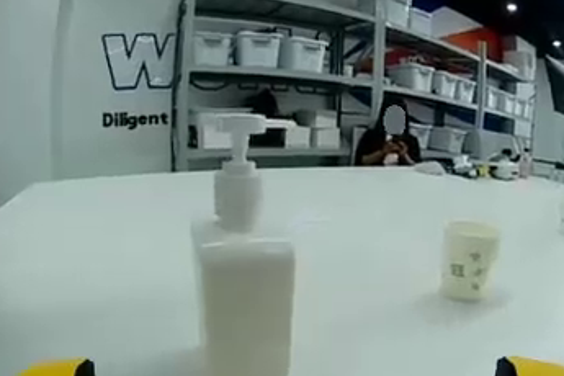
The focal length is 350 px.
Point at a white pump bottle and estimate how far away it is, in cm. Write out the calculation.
Location: (247, 265)
Opposite edges: (197, 255), (294, 251)
Apparent size = √((294 - 197)² + (255 - 251)²) = 97 px
Actual size ≈ 5.6 cm
Depth = focal length · actual size / apparent size = 350 · 5.6 / 97 = 20.2 cm
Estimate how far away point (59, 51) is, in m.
2.110
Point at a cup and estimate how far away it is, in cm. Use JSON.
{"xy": [470, 244], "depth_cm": 34.5}
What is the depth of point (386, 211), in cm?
76.6
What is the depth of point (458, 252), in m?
0.358
